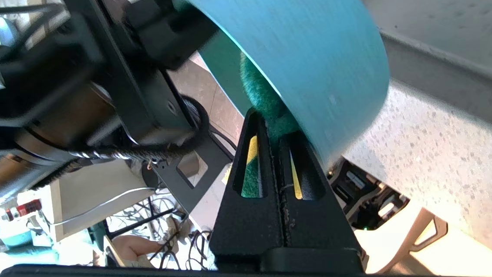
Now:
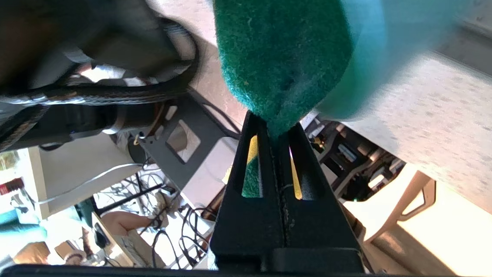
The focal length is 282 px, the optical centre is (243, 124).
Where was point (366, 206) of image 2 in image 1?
[376, 236]
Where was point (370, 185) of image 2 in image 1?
[380, 213]
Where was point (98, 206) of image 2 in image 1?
[110, 230]
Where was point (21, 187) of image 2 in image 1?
[38, 209]
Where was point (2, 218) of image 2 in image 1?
[17, 240]
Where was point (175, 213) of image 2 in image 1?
[185, 239]
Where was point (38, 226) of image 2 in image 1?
[50, 248]
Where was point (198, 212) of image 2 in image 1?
[205, 235]
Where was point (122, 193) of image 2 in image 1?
[134, 217]
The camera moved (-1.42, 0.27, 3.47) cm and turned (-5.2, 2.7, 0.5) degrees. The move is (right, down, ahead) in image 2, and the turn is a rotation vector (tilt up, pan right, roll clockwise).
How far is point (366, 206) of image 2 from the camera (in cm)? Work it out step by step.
In image 1: (376, 236)
Lens distortion: small
Without the rotation = (376, 236) rotated by (5.2, -2.7, -0.5) degrees = (357, 204)
Parallax in x = 357 − 366 = -9 px, too small to triangulate
Estimated depth ≈ 104.1 cm
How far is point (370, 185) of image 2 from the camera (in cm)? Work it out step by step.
In image 1: (380, 213)
Lens distortion: small
Without the rotation = (380, 213) rotated by (5.2, -2.7, -0.5) degrees = (362, 183)
Parallax in x = 362 − 370 = -8 px, too small to triangulate
Estimated depth ≈ 106.4 cm
